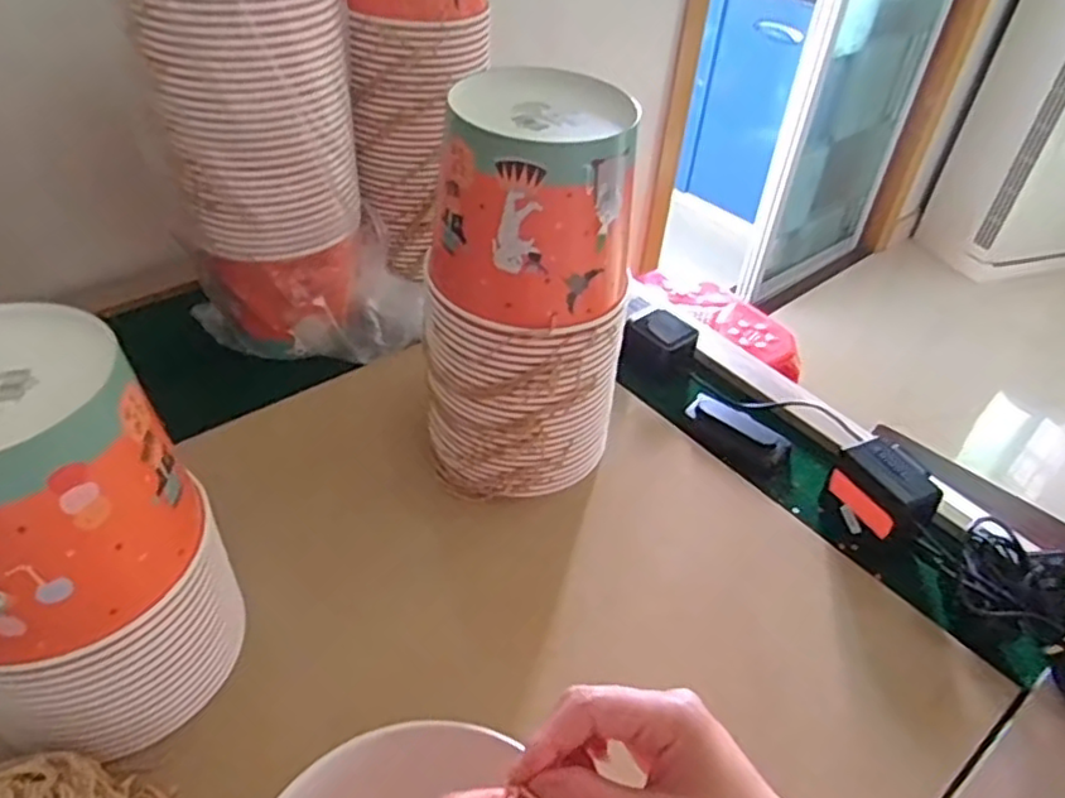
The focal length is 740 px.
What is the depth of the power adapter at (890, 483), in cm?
63.4
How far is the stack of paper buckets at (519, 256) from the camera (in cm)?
59.0
